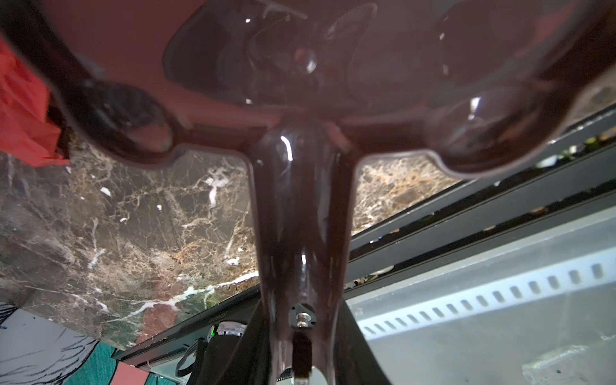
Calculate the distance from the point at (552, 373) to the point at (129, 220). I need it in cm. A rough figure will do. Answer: 42 cm
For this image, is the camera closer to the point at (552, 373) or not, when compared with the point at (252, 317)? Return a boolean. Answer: False
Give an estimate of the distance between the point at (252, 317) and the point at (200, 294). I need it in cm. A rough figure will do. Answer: 18 cm
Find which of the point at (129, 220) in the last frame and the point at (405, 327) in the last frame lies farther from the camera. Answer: The point at (405, 327) in the last frame
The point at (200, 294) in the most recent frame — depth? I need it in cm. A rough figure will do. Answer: 22 cm
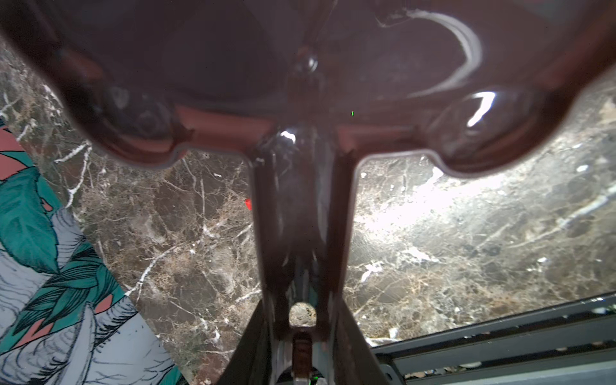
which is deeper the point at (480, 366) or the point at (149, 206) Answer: The point at (149, 206)
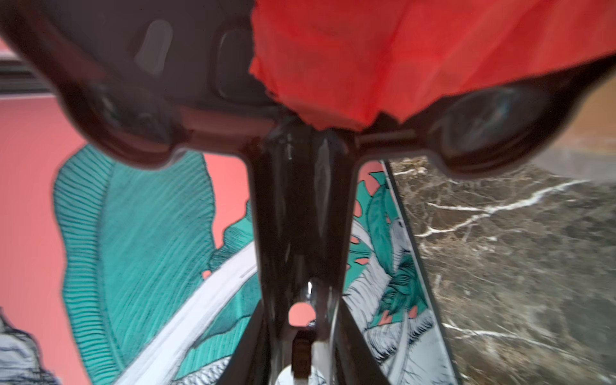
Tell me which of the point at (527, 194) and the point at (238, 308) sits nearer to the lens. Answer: The point at (527, 194)
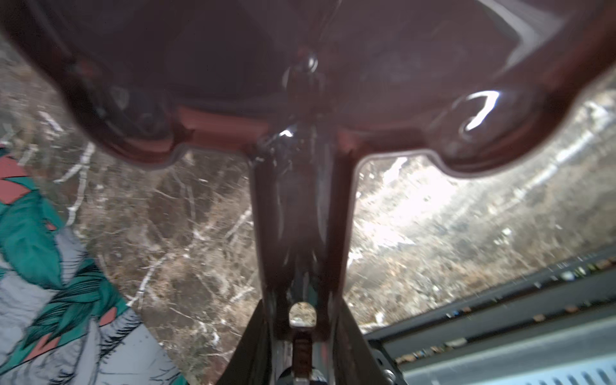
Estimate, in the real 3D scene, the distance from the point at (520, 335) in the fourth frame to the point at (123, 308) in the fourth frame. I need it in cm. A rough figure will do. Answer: 60 cm
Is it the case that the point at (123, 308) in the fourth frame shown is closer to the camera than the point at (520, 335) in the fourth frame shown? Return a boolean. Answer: False
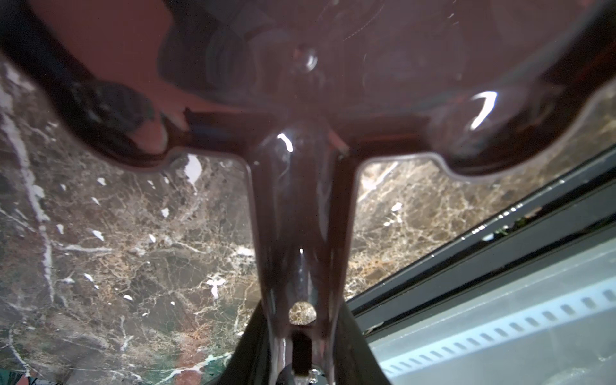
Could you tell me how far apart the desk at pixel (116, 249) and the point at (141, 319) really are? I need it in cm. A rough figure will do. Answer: 9 cm
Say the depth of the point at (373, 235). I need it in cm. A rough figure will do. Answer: 13 cm
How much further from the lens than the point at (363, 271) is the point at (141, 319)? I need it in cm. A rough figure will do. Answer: 5 cm
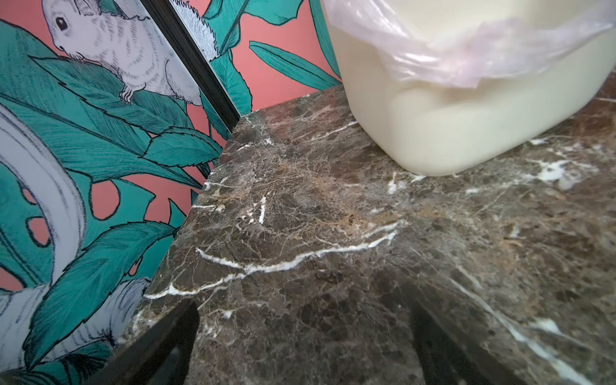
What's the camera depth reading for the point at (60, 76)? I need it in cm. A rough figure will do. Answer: 25 cm
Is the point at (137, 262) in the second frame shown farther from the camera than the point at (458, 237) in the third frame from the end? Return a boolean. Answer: True
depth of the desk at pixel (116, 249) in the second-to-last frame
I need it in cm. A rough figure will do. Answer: 15 cm
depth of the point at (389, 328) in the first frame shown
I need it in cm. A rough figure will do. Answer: 21 cm
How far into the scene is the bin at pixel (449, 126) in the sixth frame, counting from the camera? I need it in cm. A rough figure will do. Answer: 15 cm
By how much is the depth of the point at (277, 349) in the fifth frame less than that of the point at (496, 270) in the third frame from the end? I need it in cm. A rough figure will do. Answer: 13 cm
